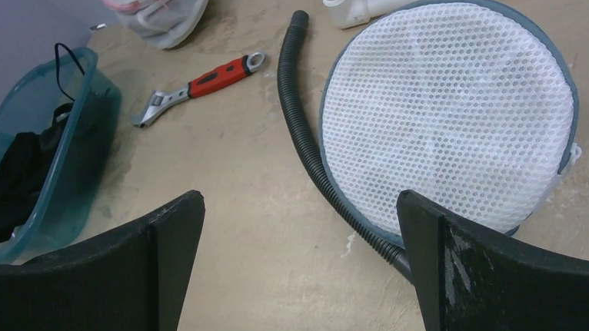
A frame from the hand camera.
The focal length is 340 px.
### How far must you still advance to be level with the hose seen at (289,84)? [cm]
24.8cm

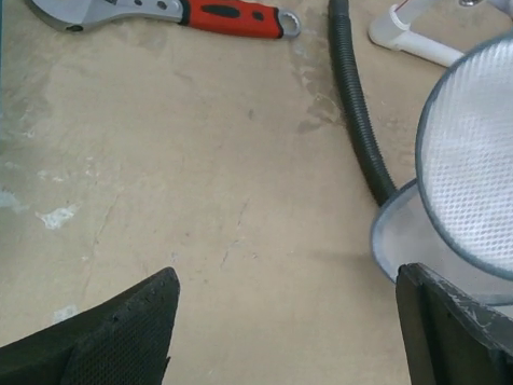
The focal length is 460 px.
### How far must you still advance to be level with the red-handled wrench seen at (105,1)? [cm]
28.8cm

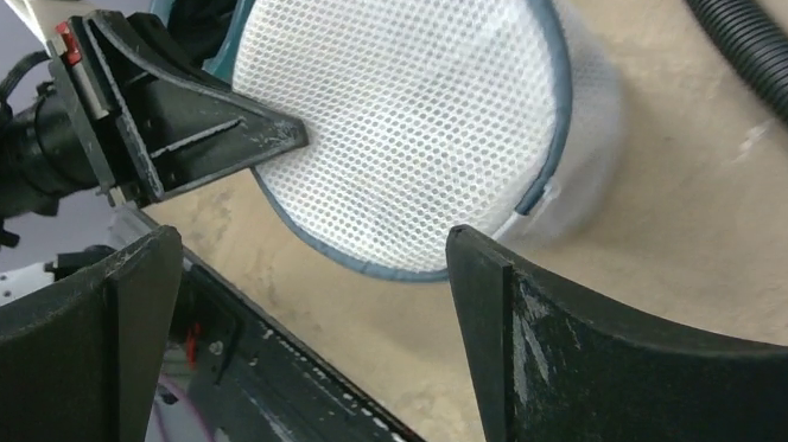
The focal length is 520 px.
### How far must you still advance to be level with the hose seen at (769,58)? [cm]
10.7cm

